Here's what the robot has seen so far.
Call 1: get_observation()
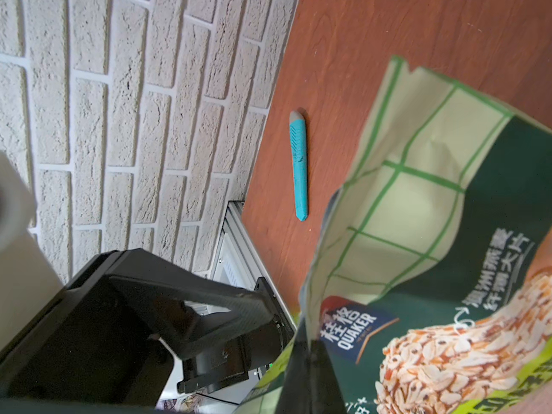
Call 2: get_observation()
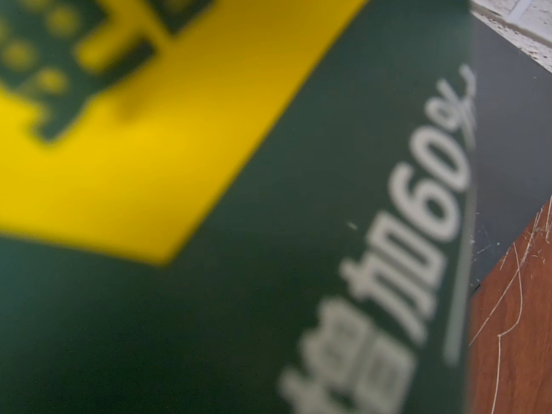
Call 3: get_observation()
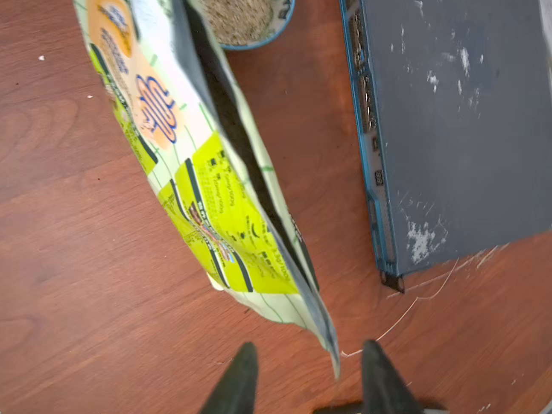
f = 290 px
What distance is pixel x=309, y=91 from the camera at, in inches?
12.7 in.

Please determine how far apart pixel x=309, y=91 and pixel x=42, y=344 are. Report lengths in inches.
approx 12.9 in

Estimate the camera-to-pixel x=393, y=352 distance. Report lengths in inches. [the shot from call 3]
Depth: 13.6 in.

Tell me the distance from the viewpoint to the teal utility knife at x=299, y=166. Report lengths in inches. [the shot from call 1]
Close to 16.8 in.

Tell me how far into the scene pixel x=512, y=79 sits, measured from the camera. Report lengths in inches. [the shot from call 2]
Its depth is about 10.7 in.

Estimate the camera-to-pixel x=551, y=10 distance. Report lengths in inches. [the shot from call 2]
Somewhere near 12.1 in.

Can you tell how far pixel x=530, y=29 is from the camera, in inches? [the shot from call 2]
Its depth is about 13.2 in.

